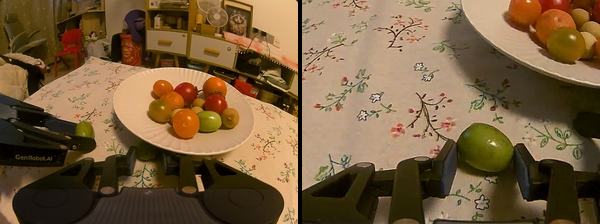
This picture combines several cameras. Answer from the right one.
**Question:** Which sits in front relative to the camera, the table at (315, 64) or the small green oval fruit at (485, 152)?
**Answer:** The small green oval fruit is the nearer one.

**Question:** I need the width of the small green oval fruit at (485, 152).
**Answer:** My estimate is 1.3 inches.

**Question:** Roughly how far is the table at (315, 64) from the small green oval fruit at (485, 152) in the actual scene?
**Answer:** Somewhere around 7.1 inches.

